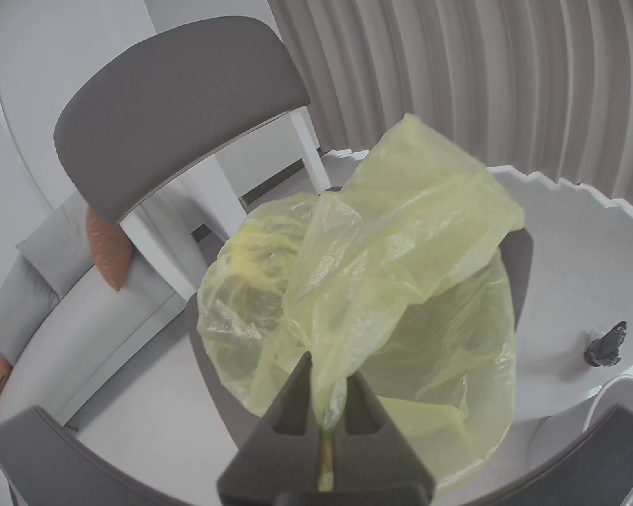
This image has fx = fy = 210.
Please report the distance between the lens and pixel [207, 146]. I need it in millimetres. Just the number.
258
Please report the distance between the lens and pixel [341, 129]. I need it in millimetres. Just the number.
1605
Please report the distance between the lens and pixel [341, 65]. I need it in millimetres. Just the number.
1159
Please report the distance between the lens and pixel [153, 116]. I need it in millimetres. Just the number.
201
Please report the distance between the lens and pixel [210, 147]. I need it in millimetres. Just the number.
262
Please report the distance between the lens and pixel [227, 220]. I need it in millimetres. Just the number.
854
